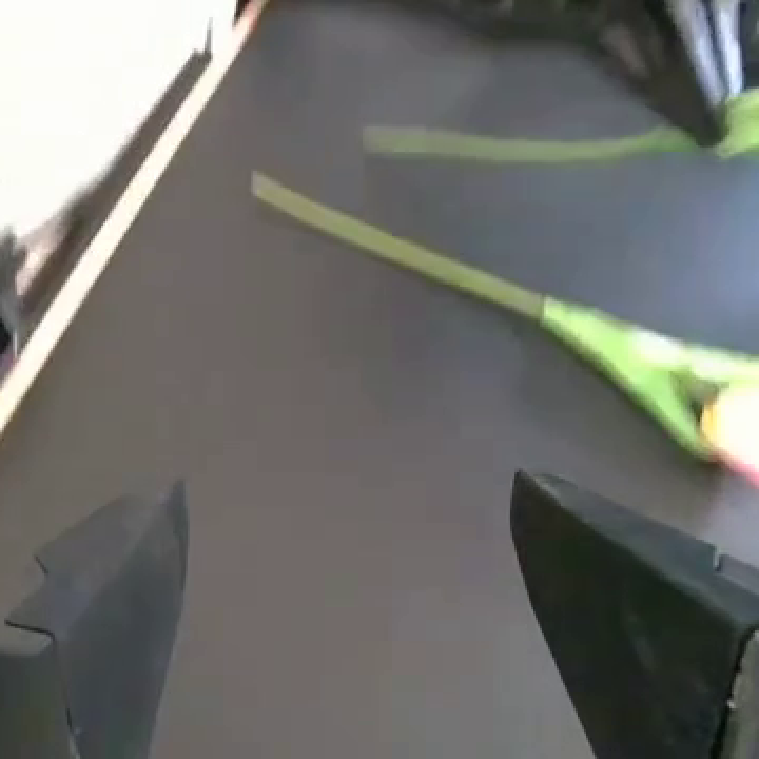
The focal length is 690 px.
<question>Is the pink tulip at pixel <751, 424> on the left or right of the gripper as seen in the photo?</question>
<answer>Pretty sure it's right.</answer>
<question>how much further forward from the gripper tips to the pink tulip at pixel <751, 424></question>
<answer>163 mm more.</answer>
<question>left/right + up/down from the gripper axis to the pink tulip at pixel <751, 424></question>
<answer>Move the gripper 175 mm to the right and 61 mm down.</answer>
